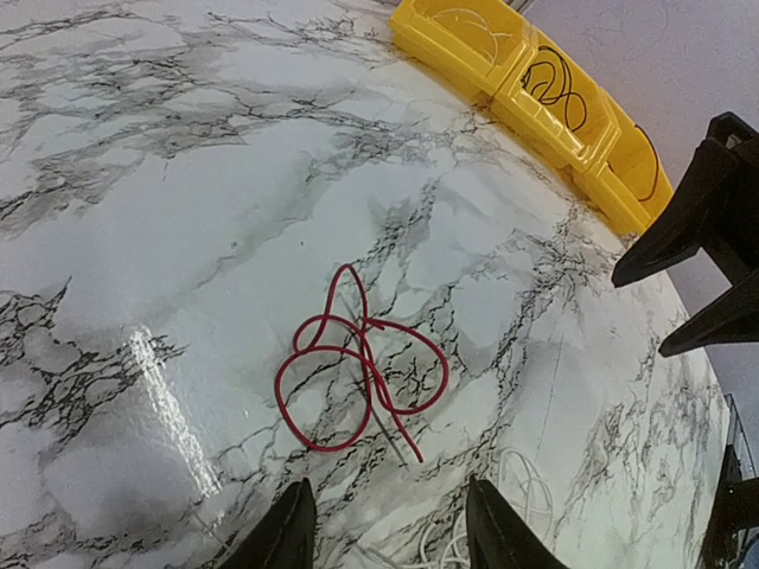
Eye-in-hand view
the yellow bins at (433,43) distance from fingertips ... 0.356m
